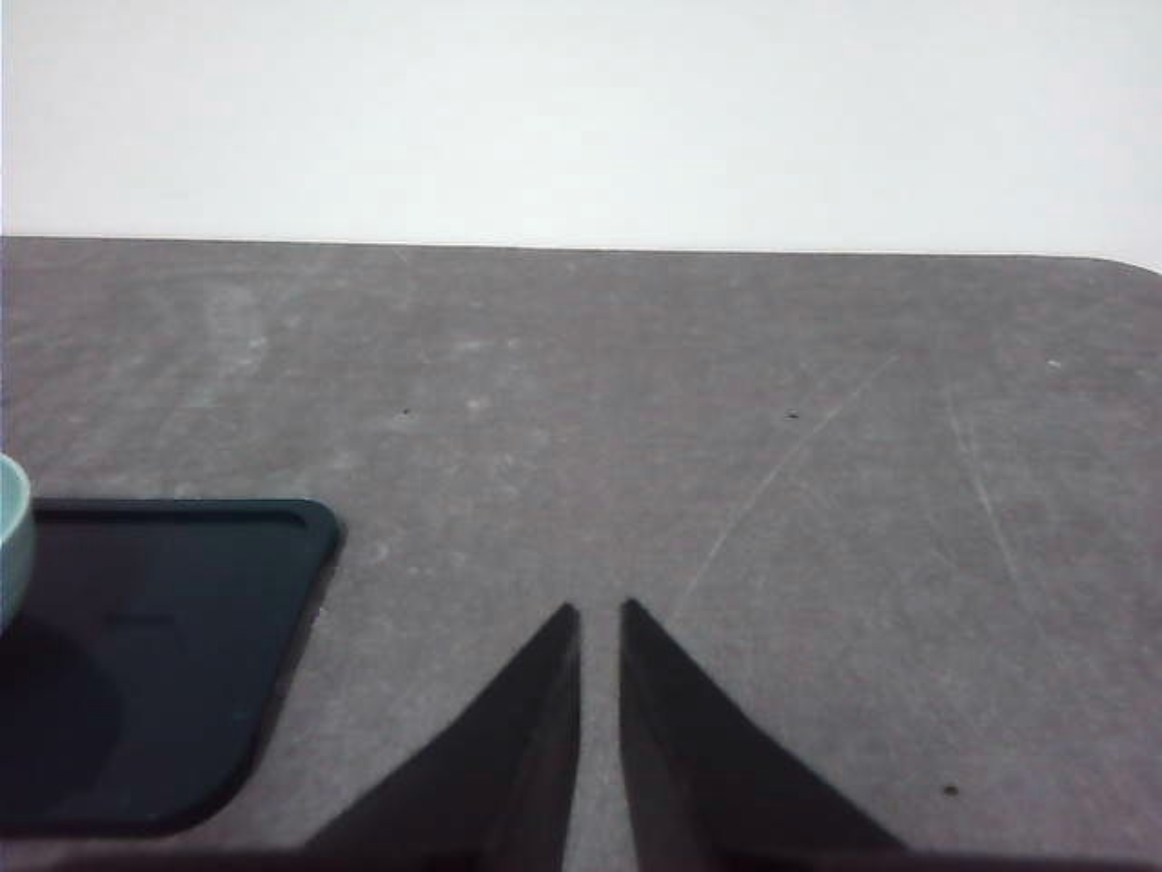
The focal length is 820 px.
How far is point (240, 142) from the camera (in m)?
0.677
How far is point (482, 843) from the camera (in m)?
0.067
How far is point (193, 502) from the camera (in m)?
0.381
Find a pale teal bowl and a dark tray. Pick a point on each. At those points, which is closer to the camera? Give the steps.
Pale teal bowl: at (19, 540), depth ≈ 28.0 cm
Dark tray: at (147, 649), depth ≈ 30.9 cm
Compare the depths: 28.0 < 30.9
Answer: pale teal bowl
